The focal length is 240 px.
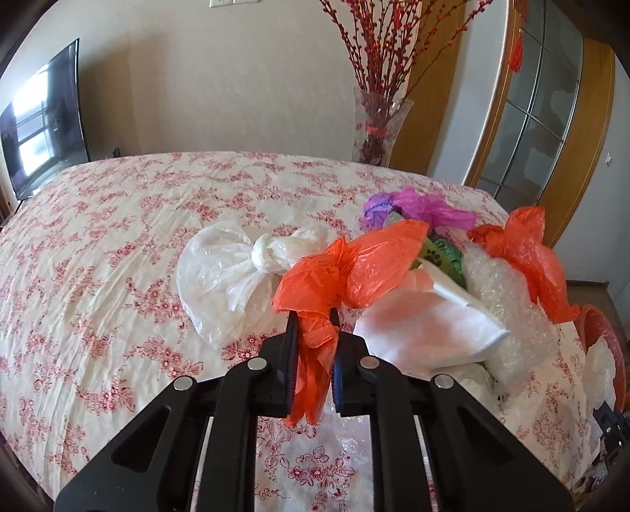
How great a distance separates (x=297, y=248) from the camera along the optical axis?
0.582ft

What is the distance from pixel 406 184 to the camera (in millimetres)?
400

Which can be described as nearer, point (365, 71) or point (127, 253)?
point (127, 253)

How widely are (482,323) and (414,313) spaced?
0.130 ft

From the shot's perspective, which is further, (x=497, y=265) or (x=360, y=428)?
(x=497, y=265)

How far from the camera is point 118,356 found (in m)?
0.133

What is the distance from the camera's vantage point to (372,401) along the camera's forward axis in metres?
0.064

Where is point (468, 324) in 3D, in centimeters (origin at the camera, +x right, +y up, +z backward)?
(8.3, -3.7, -10.8)

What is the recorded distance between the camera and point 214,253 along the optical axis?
7.98 inches

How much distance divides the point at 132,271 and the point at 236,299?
12.7 centimetres

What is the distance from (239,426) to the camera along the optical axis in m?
0.049

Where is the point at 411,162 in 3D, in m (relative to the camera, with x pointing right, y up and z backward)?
(0.365, 0.352, -0.812)

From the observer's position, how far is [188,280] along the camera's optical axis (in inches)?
7.27

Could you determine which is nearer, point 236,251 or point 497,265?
point 497,265

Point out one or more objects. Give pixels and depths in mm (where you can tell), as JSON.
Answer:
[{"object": "floral tablecloth", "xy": [98, 243]}, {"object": "orange bag", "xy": [347, 271], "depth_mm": 125}]

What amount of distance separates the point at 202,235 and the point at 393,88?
18.57 inches

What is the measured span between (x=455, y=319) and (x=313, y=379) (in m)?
0.081

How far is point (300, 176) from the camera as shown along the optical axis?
36.4 centimetres
